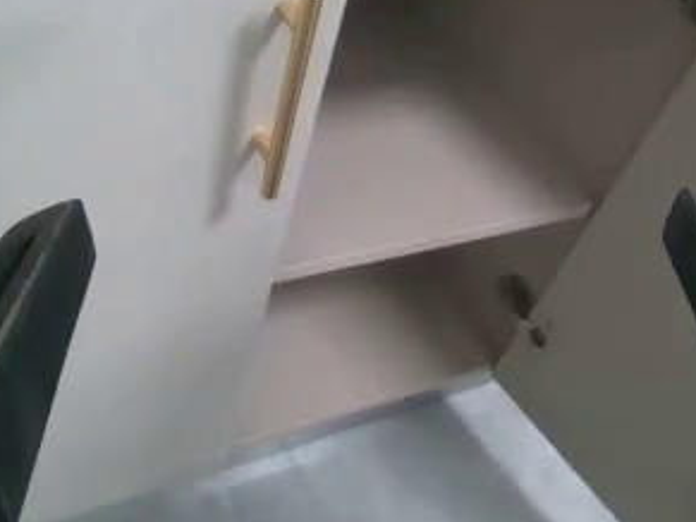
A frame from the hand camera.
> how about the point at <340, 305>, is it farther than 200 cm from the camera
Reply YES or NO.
NO
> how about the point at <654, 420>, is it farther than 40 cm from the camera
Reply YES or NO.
YES
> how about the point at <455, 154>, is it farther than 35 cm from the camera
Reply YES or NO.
YES
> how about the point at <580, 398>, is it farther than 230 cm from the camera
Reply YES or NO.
NO
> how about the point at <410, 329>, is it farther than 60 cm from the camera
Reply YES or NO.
YES
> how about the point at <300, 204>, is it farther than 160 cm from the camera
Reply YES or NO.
NO
